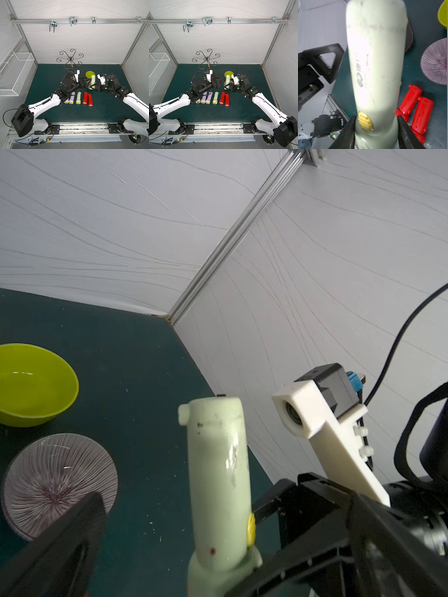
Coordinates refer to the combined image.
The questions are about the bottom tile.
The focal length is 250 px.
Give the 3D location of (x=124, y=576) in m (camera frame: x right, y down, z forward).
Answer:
(-0.120, 0.229, 0.310)

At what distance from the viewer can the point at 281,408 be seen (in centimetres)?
16.5

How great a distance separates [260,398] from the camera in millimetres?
716

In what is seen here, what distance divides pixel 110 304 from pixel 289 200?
526mm

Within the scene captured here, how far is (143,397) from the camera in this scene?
51.4 cm

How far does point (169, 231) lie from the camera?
58.5 centimetres

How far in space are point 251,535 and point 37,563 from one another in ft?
0.348

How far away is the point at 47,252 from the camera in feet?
1.493

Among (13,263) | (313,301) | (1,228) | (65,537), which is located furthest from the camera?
(313,301)

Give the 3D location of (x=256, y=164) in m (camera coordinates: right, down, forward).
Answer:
(0.078, -0.471, 0.590)

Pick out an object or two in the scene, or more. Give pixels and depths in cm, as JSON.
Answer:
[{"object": "plug", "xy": [214, 407], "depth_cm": 13.6}]

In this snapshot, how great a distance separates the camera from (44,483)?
11.79 inches

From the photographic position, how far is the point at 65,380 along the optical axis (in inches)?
14.63

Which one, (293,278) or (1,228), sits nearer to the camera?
(1,228)

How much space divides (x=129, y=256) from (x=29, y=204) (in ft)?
0.666

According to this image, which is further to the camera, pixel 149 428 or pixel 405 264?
pixel 405 264

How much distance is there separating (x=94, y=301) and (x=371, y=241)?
646 mm

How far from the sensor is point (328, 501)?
0.539ft
